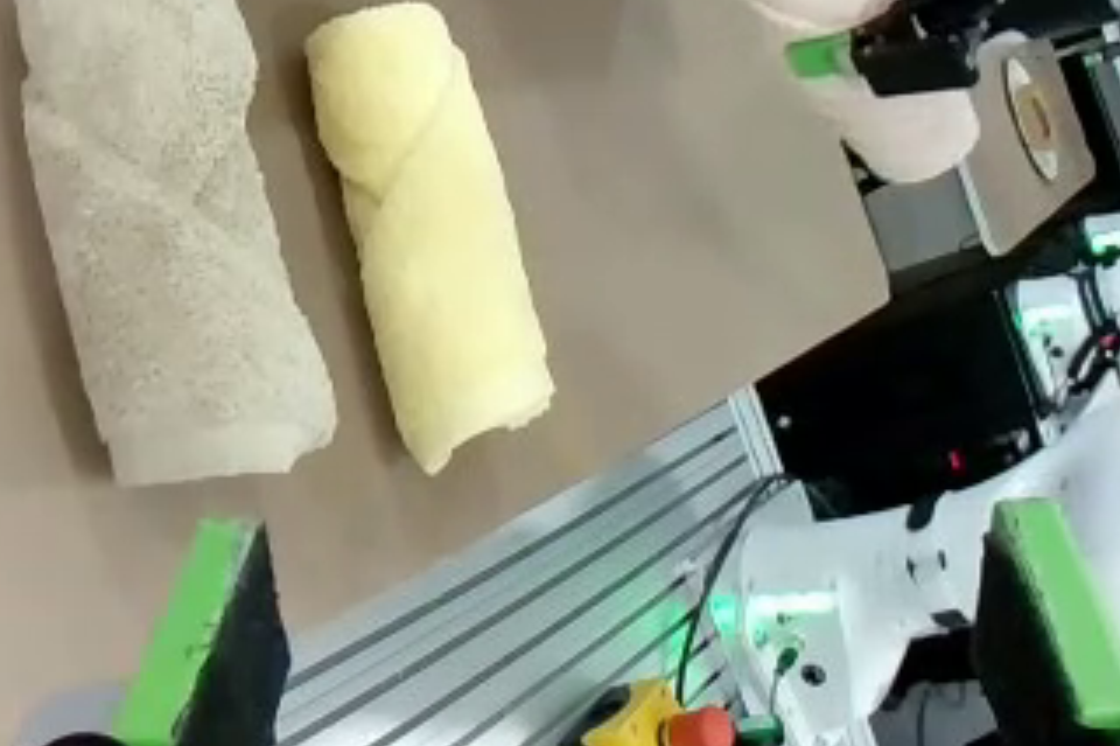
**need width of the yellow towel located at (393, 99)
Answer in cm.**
~7.4 cm.

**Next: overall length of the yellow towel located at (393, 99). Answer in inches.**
~8.0 in.

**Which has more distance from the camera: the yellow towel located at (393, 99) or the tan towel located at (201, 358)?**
The yellow towel.

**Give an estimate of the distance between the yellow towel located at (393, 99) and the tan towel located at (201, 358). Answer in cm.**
~19.6 cm.

